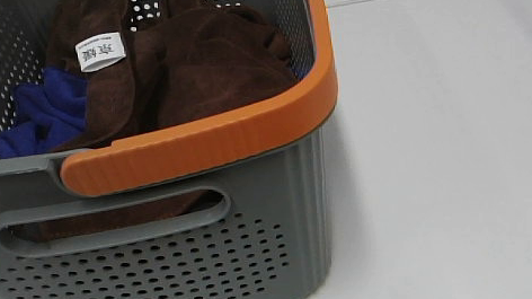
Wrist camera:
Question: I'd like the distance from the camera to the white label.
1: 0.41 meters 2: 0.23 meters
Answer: 1

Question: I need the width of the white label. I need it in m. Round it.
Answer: 0.03 meters.

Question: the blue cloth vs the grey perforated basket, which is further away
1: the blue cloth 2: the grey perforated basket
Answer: 1

